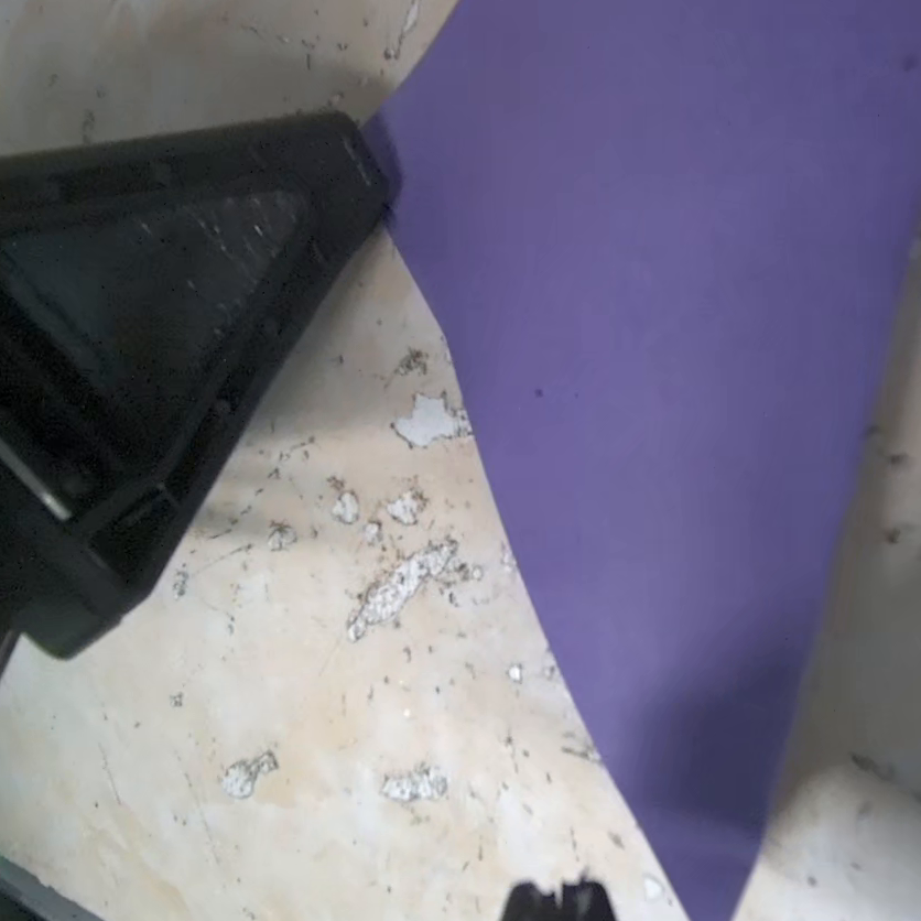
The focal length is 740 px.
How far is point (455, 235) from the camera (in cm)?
13.1
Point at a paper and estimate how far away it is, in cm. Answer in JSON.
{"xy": [661, 129], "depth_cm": 10.8}
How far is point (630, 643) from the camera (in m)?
0.127
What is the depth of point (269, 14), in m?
0.144
